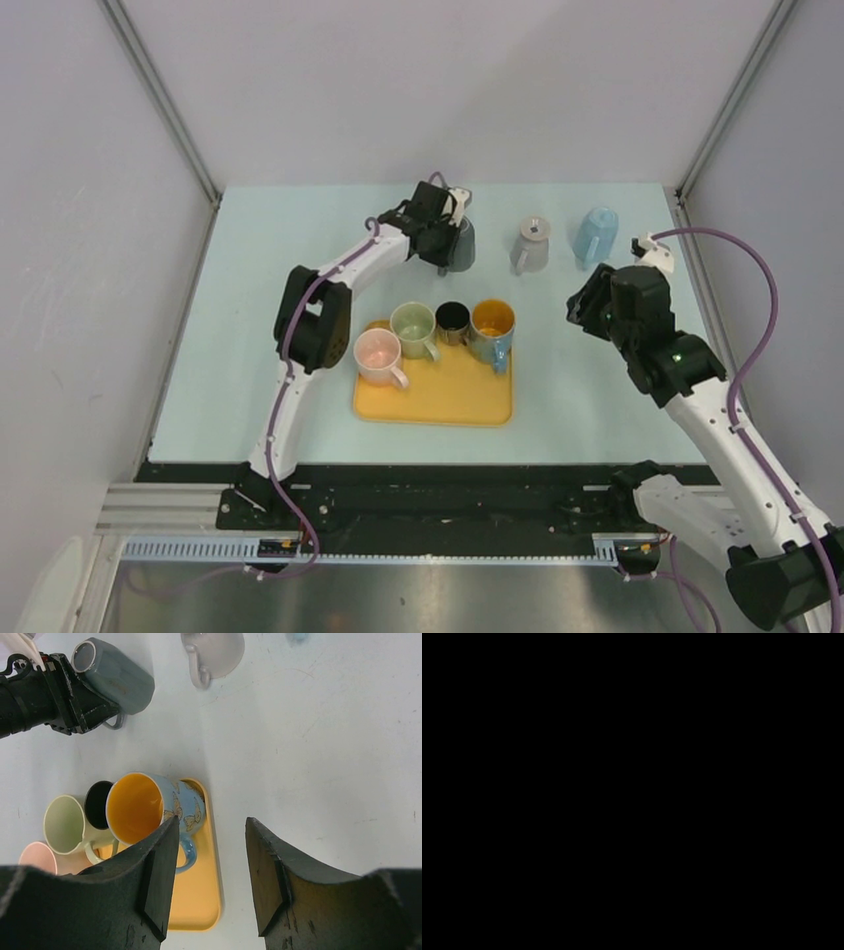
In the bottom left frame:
Compute the distance from the fingertips to the grey mug at x=116, y=676. Measure in centimeters. No need to be exact. Reply in plain English.
It measures 33 centimetres.
Distance of the tray at x=208, y=824 from the gripper fingertips in centimeters? No need to be exact. Reply in plain English.
About 22 centimetres from the tray at x=208, y=824.
